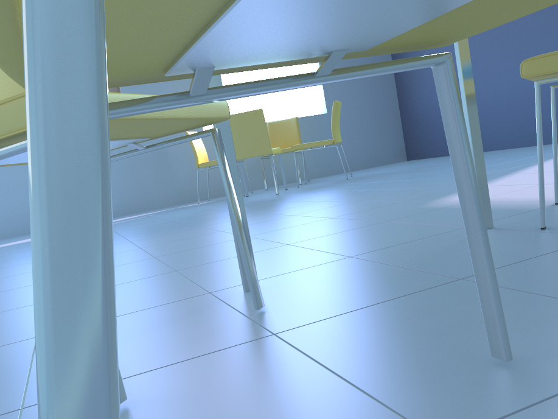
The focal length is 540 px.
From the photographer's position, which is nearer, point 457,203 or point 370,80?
point 457,203

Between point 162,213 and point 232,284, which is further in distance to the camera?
point 162,213

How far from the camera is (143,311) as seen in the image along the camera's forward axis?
3.61 ft

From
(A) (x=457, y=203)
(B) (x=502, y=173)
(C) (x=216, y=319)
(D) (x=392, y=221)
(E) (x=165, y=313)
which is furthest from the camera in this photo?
(B) (x=502, y=173)

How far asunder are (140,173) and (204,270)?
13.8 ft

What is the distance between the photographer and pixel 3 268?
2.42 metres

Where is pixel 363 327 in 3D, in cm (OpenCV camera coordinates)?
(12, 17, 77)

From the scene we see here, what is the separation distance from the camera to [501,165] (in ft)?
10.9

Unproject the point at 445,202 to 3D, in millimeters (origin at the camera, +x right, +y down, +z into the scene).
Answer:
(616, -26, 2012)

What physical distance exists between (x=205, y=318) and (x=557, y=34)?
4515mm

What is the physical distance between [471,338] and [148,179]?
16.7ft

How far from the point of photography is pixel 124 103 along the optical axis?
1.30 feet

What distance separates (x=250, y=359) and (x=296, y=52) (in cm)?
45

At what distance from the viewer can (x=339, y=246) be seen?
57.5 inches

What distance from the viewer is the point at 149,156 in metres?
5.49

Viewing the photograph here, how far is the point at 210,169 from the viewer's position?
212 inches

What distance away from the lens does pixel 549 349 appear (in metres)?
0.59

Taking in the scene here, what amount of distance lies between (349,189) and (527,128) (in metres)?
2.27

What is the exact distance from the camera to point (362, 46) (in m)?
0.44

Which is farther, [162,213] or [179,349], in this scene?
[162,213]

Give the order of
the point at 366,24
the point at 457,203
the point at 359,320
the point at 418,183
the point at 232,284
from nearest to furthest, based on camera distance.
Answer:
the point at 366,24 → the point at 359,320 → the point at 232,284 → the point at 457,203 → the point at 418,183

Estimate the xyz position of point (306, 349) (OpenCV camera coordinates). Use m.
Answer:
(0.04, 0.19, 0.72)

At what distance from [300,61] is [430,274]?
0.64 metres
